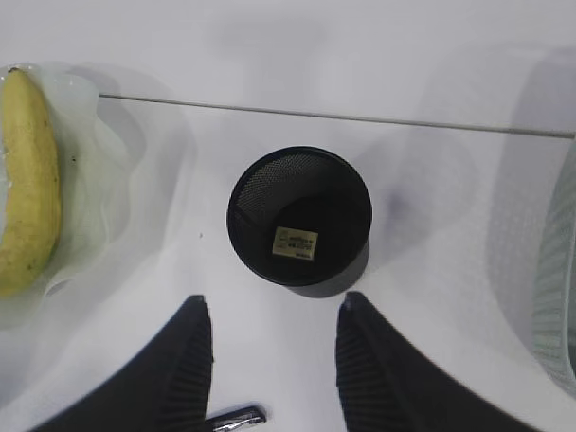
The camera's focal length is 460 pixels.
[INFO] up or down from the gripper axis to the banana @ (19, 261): Down.
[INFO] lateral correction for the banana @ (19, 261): Left: 18.7 cm.
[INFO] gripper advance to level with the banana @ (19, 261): 21.4 cm.
